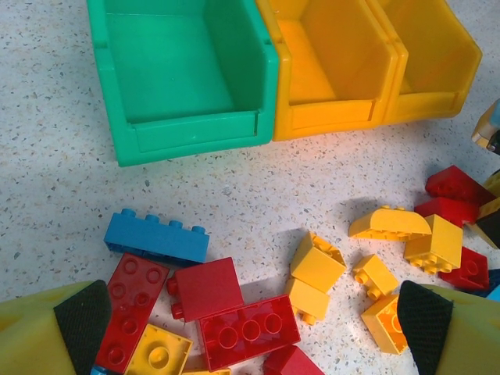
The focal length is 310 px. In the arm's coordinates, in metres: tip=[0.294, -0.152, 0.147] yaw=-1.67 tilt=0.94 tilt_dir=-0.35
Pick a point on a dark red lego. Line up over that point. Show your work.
Dark red lego: at (205, 289)
Spot straight below the gripper: (199, 312)
Gap right in the image ~ 0.003 m
Gap up in the image ~ 0.013 m
Image right, in the arm's axes = (cos(yaw), sin(yaw)) = (cos(-1.67), sin(-1.67)) = (-0.099, -0.995)
Image up, in the arm's axes = (-sin(yaw), cos(yaw)) = (0.995, -0.099)
Move = gap right * image right + gap up * image up = 0.003 * (-0.099, -0.995) + 0.013 * (0.995, -0.099) = (0.013, -0.004) m
New position = tip + move = (0.294, -0.152) + (0.013, -0.004) = (0.307, -0.156) m
Distance to move = sqrt(0.013**2 + (-0.004)**2) = 0.014 m
Already lined up (within 0.02 m)? 0.014 < 0.02, so yes
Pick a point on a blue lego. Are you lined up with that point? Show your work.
Blue lego: at (151, 240)
Spot straight below the gripper: (199, 312)
Gap right in the image ~ -0.033 m
Gap up in the image ~ 0.042 m
Image right, in the arm's axes = (cos(yaw), sin(yaw)) = (cos(-1.67), sin(-1.67)) = (-0.099, -0.995)
Image up, in the arm's axes = (-sin(yaw), cos(yaw)) = (0.995, -0.099)
Move = gap right * image right + gap up * image up = -0.033 * (-0.099, -0.995) + 0.042 * (0.995, -0.099) = (0.045, 0.029) m
New position = tip + move = (0.294, -0.152) + (0.045, 0.029) = (0.339, -0.123) m
Distance to move = sqrt(0.045**2 + 0.029**2) = 0.054 m
Lined up (within 0.02 m)? 0.054 >= 0.02, so no
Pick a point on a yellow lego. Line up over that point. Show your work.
Yellow lego: at (318, 265)
Spot straight below the gripper: (199, 312)
Gap right in the image ~ 0.087 m
Gap up in the image ~ 0.035 m
Image right, in the arm's axes = (cos(yaw), sin(yaw)) = (cos(-1.67), sin(-1.67)) = (-0.099, -0.995)
Image up, in the arm's axes = (-sin(yaw), cos(yaw)) = (0.995, -0.099)
Move = gap right * image right + gap up * image up = 0.087 * (-0.099, -0.995) + 0.035 * (0.995, -0.099) = (0.026, -0.090) m
New position = tip + move = (0.294, -0.152) + (0.026, -0.090) = (0.320, -0.242) m
Distance to move = sqrt(0.026**2 + (-0.090)**2) = 0.094 m
Already lined up (within 0.02 m)? 0.094 >= 0.02, so no
